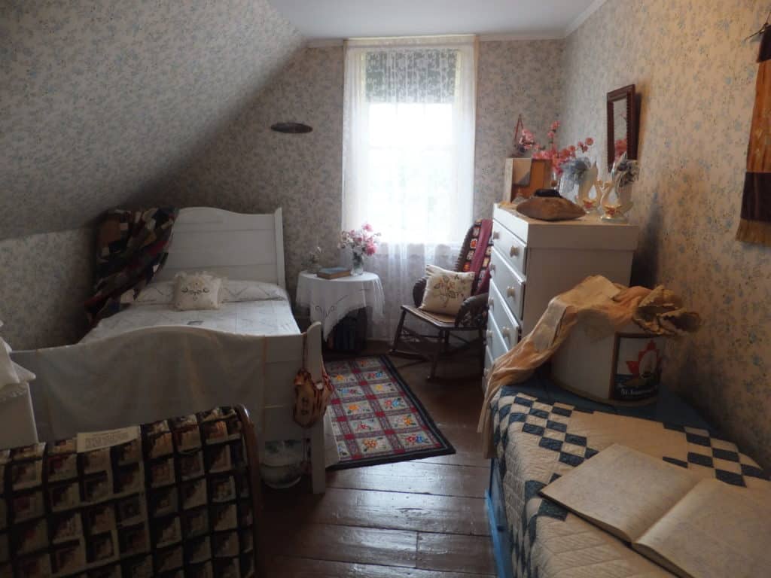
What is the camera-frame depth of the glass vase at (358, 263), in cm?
416.4
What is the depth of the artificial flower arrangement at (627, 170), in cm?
205.7
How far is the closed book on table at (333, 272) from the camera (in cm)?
405.1
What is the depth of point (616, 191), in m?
2.08
